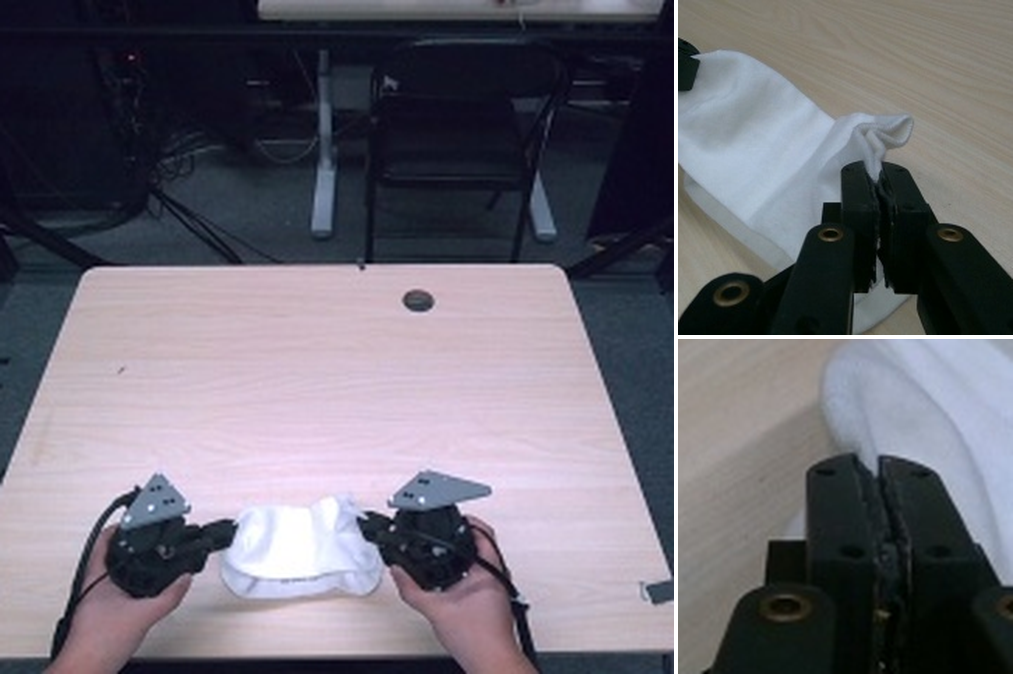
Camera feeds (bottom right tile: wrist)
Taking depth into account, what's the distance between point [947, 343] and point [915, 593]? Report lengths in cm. ~13.4 cm
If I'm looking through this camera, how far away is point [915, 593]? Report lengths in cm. ~7.4 cm
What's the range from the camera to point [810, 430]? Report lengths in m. ~0.194 m
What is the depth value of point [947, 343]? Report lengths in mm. ~192 mm
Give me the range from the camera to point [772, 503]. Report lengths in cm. ~17.8 cm
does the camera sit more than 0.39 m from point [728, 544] no
